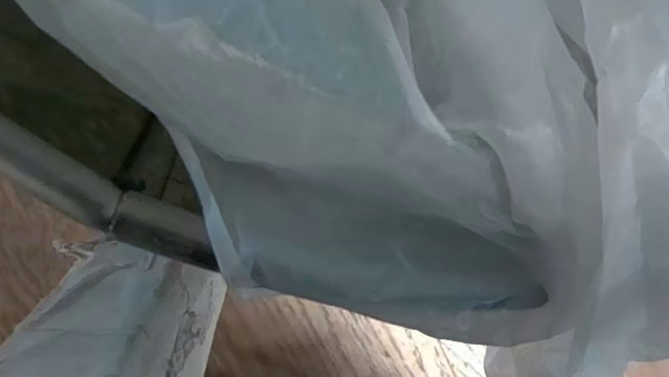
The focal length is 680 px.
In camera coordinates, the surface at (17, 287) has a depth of 39.7 centimeters.
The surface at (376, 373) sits 44.6 centimeters from the camera.
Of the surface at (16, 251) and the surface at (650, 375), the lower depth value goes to the surface at (16, 251).
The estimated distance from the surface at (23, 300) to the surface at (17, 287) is 0.8 centimeters.
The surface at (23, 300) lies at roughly 40.0 centimeters from the camera.
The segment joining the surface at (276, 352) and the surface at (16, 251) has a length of 15.3 centimeters.
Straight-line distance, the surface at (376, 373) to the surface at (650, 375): 20.6 centimeters.
